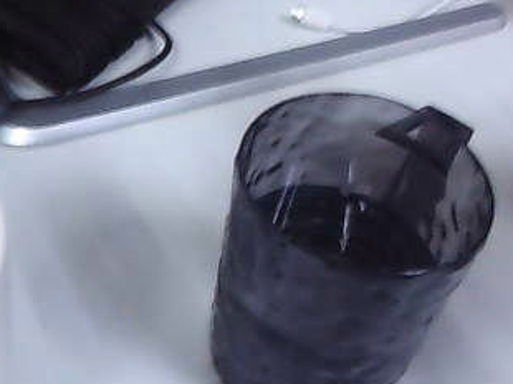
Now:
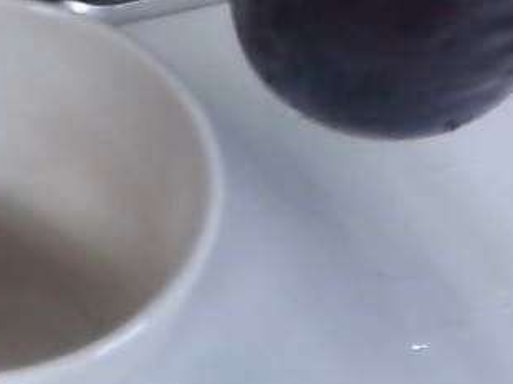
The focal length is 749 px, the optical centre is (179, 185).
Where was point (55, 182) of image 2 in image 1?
out of view
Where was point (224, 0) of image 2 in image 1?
[153, 118]
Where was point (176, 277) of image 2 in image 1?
out of view
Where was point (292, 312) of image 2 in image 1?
out of view
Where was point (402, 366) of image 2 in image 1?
out of view
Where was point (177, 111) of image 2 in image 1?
out of view
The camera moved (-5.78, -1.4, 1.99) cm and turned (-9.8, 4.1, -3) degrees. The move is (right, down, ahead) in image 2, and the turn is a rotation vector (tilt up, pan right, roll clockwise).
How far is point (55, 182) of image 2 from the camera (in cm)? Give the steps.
Same point in image 1: out of view, so can't triangulate
Depth by eye ≈ 19.1 cm
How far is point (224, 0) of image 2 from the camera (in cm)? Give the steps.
Same point in image 1: (153, 118)
Lens distortion: small
Without the rotation = (153, 118) rotated by (9.8, -4.1, 3) degrees = (104, -18)
Disparity in x = 104 − 224 = -120 px
Pixels from centre = 104 − 179 = -75 px
Depth = (focal length × move right − pixels from centre × move ahead) / disparity = (749 × (-5.78) − (-75) × 1.99) / (-120) = (-4329.22 − (-149.25)) / (-120) = -4179.97 / (-120) = 34.8 cm
